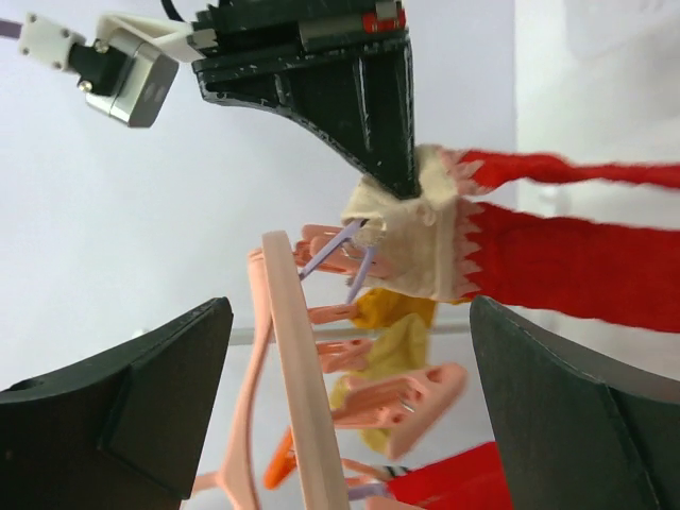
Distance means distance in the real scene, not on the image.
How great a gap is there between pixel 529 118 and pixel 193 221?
50.9 cm

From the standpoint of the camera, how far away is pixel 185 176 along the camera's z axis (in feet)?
1.893

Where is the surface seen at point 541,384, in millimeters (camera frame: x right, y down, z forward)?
(44, 29, 92)

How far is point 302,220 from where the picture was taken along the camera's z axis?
608 mm

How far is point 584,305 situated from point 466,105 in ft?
1.577

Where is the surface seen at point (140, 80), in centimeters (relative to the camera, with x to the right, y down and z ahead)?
(-9.4, -8.1, 18.9)

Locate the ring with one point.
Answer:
(304, 362)

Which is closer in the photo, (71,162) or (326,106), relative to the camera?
(326,106)

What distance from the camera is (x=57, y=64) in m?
0.183

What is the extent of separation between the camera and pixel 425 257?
0.863ft

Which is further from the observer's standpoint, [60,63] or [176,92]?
[176,92]

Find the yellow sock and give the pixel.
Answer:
[397,340]

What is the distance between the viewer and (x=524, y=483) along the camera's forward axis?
0.333 ft

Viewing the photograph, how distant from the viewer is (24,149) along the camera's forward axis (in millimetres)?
537

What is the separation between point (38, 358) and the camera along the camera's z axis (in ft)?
1.796

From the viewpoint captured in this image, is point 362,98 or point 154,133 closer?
point 362,98

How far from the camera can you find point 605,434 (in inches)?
2.70

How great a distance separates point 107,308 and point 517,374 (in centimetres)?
58.9

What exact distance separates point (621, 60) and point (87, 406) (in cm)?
56.1
